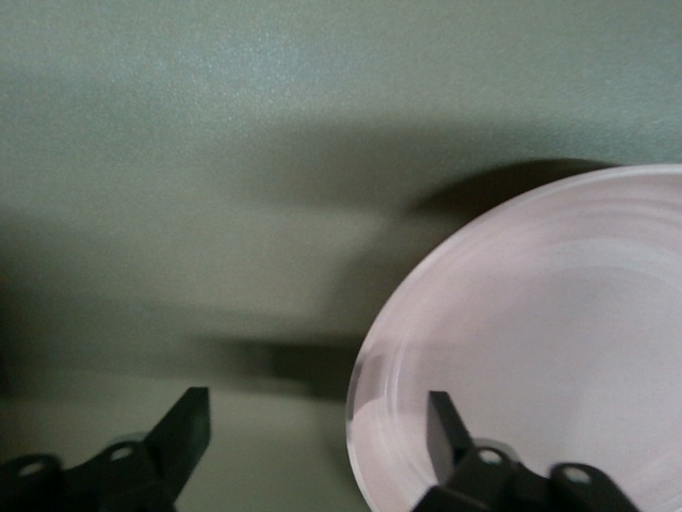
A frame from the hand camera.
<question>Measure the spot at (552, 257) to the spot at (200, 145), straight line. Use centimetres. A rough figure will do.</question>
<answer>Estimated: 14 cm.</answer>
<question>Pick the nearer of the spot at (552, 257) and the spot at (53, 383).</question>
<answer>It looks like the spot at (552, 257) is nearer.</answer>
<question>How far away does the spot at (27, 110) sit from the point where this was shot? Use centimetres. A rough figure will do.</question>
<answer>That's 15 cm.</answer>
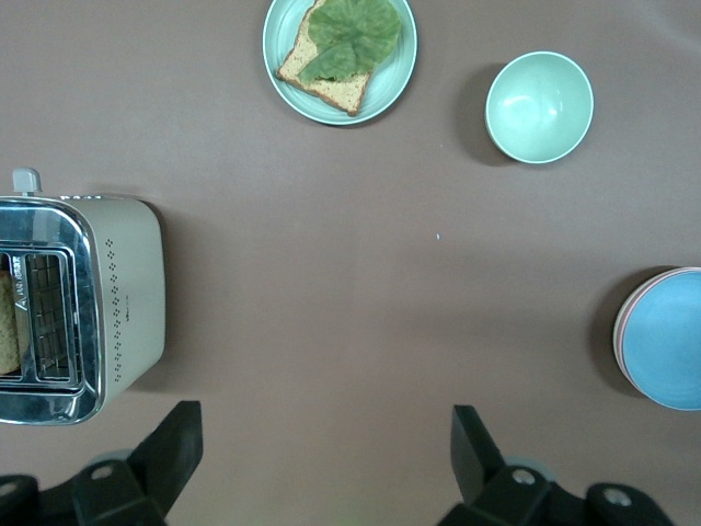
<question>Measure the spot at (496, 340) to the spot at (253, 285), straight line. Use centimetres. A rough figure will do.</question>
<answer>Estimated: 37 cm.</answer>
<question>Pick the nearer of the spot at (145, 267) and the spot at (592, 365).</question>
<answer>It looks like the spot at (145, 267) is nearer.</answer>
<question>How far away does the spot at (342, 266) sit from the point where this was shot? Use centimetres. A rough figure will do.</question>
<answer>That's 62 cm.</answer>
